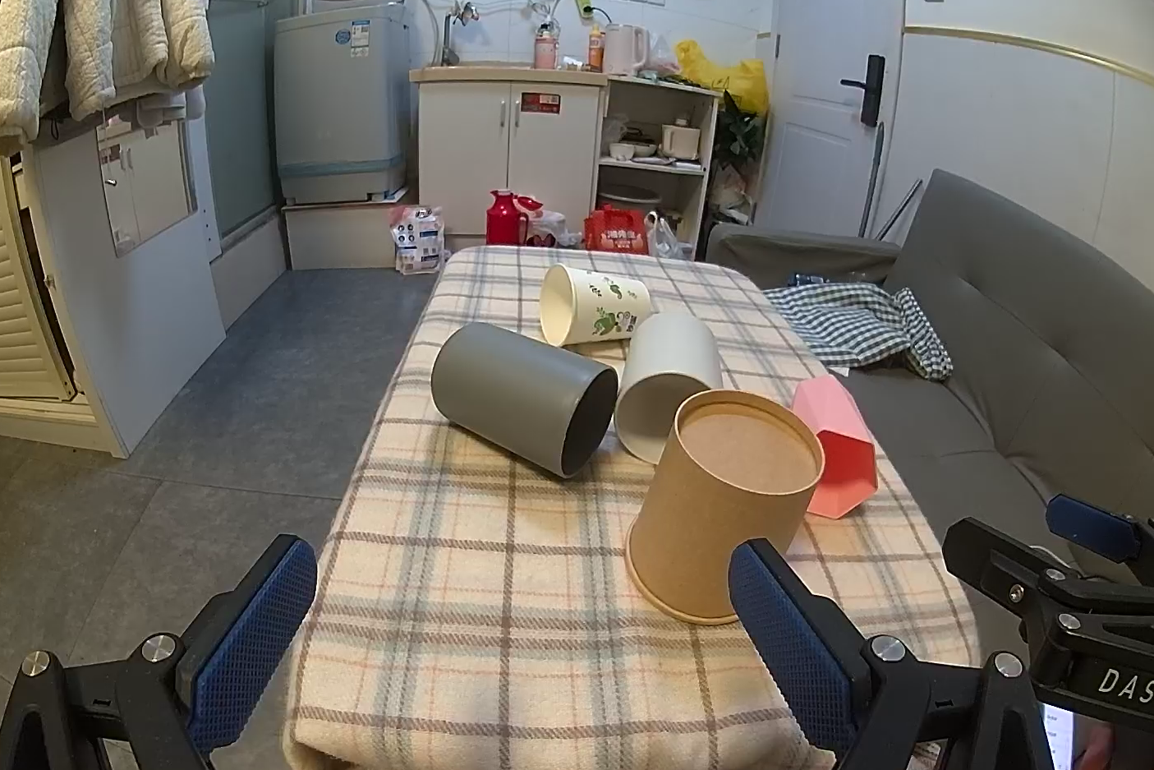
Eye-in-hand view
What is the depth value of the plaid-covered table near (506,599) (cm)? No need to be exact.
23 centimetres

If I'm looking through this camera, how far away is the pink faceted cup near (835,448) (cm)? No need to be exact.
26 centimetres

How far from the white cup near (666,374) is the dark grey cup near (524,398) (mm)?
84 millimetres

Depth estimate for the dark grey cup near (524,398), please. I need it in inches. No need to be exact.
11 inches

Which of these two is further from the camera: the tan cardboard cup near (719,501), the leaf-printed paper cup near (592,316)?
The leaf-printed paper cup

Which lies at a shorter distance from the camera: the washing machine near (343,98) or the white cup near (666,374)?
The white cup

